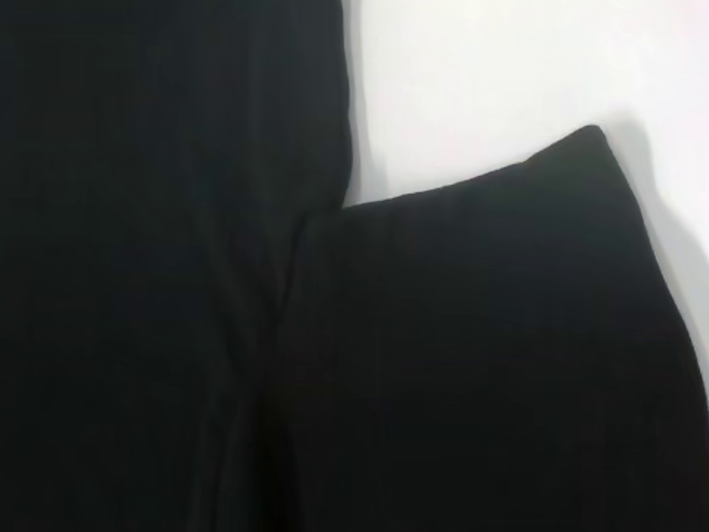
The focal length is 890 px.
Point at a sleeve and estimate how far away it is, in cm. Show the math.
Location: (505, 424)
Opposite edges: (275, 442), (702, 381)
Apparent size = sqrt((702 - 275)^2 + (442 - 381)^2) = 431 px
Actual size: about 11.0 cm
Depth = focal length * actual size / apparent size = 890 * 11.0 / 431 = 22.7 cm
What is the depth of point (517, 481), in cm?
20.9
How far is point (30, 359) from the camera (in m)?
0.319
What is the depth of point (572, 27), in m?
0.238
